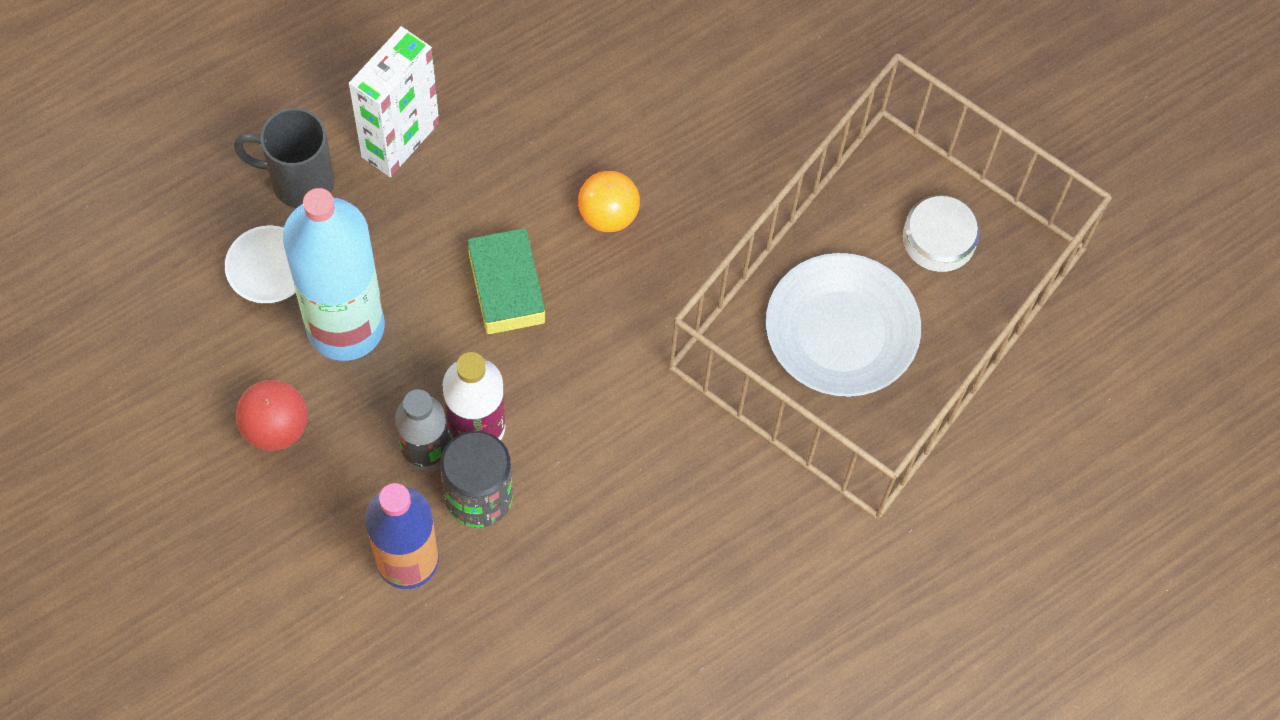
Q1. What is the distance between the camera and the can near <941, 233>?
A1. Roughly 2.59 m.

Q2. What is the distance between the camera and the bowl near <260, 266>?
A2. Roughly 2.58 m.

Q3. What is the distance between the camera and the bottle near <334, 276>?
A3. Roughly 2.34 m.

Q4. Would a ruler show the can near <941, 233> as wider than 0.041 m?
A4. Yes.

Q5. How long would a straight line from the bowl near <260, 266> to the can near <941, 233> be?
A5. Roughly 0.77 m.

